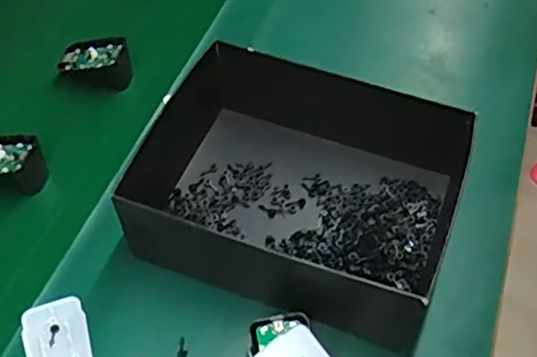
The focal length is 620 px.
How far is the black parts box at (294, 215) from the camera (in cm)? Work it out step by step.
Edge pixels: (135, 151), (447, 241)
Real size: about 26.7 cm
Apparent size = sqrt((447 - 135)^2 + (241 - 151)^2) = 325 px
Depth = focal length * real size / apparent size = 620 * 26.7 / 325 = 50.9 cm
